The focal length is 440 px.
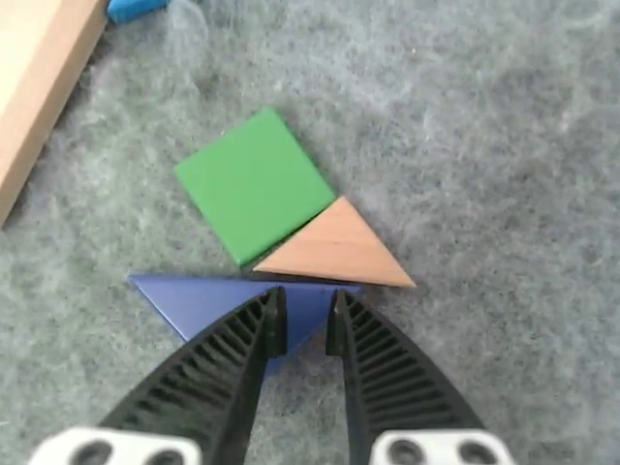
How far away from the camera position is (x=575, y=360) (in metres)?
0.139

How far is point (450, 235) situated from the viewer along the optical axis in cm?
14.1

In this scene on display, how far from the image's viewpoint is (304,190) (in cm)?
13.1

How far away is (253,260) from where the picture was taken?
5.09 inches

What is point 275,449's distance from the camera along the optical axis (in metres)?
0.134

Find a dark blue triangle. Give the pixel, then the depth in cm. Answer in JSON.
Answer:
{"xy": [208, 303], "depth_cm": 12.7}

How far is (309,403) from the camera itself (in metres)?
0.135

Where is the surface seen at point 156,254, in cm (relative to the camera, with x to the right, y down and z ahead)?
(-5.1, 0.7, 13.6)

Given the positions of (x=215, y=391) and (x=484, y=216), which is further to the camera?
(x=484, y=216)

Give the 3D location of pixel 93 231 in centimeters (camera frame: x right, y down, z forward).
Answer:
(-7.0, -0.1, 13.6)

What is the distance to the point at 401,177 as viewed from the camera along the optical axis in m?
0.141

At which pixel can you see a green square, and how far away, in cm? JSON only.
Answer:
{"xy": [256, 183], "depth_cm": 13.1}

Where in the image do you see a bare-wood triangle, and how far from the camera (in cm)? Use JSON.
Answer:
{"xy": [334, 250], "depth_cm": 13.0}

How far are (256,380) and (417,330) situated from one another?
0.185 ft

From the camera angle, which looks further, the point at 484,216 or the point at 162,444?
the point at 484,216

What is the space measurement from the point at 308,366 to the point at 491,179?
8.4 cm

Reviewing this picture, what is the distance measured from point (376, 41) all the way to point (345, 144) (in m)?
0.037

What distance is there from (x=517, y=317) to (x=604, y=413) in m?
0.041

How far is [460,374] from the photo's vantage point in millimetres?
138
